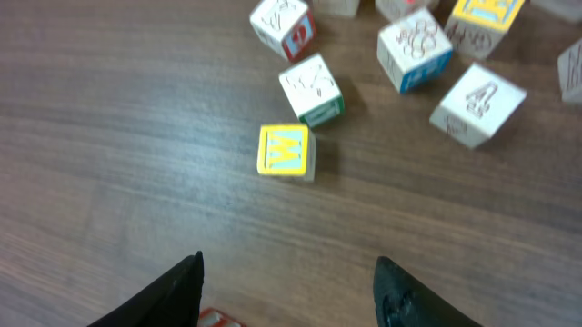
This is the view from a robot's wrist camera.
Q1. From the camera's view, to catch the bird-marked cube located at 484,98 before it topples sideways into the yellow cube located at 285,158, put the support on its right or left side?
A: left
B: right
A1. A: left

Q2. If someone at the camera is told to take the rightmost of the two, which do they pick, the bird-marked cube located at 484,98 or the yellow cube located at 285,158?
A: the yellow cube
B: the bird-marked cube
A2. B: the bird-marked cube

